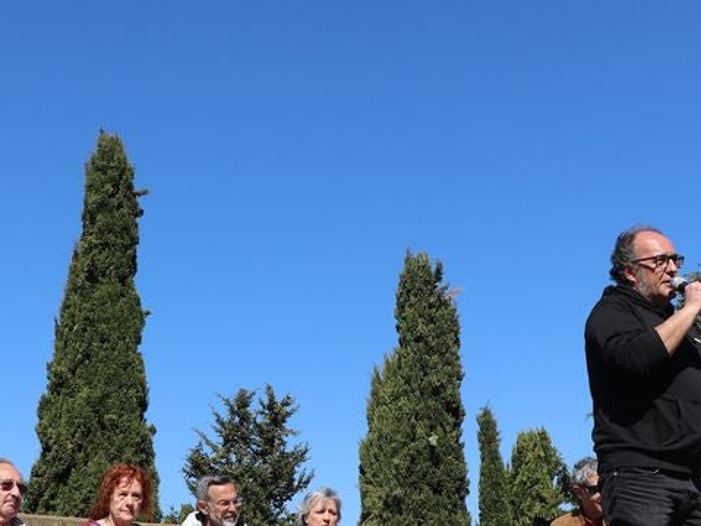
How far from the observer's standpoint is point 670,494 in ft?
15.6

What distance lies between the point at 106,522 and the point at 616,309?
2843mm

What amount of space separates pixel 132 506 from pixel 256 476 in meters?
23.6

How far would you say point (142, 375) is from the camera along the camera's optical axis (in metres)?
21.1

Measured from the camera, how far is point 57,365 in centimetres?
2102

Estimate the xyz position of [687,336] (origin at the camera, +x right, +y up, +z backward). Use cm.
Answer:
(115, -25, -484)

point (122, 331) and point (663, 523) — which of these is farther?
point (122, 331)

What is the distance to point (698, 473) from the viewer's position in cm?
491

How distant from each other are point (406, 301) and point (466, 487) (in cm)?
391

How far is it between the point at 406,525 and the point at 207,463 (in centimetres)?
618

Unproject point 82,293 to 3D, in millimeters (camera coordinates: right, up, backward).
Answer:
(-4189, -483, -21623)

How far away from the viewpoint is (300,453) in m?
30.2

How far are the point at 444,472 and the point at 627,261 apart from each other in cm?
2155

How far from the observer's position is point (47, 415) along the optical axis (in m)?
20.7

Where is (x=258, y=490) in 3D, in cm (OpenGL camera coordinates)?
(-197, -486, -2966)

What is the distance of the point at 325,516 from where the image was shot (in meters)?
7.47

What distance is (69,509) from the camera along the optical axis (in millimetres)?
19447

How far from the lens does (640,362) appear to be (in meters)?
4.64

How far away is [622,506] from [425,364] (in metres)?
22.4
